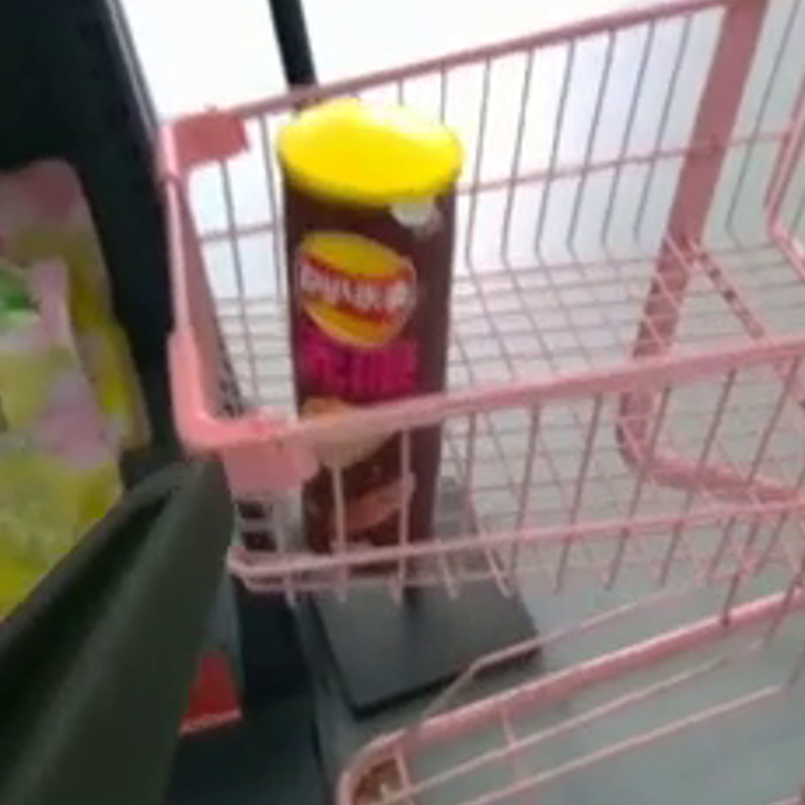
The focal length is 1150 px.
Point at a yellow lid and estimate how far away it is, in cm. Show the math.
Location: (365, 152)
Edges: (278, 140), (461, 168)
Span in the image = sqrt((461 - 278)**2 + (168 - 140)**2) = 185 px
Actual span ~ 6.9 cm
Depth = focal length * actual span / span in the image = 1150 * 6.9 / 185 = 42.9 cm
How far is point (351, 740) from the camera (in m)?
1.152
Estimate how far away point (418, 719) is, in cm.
118.5
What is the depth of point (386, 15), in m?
2.521
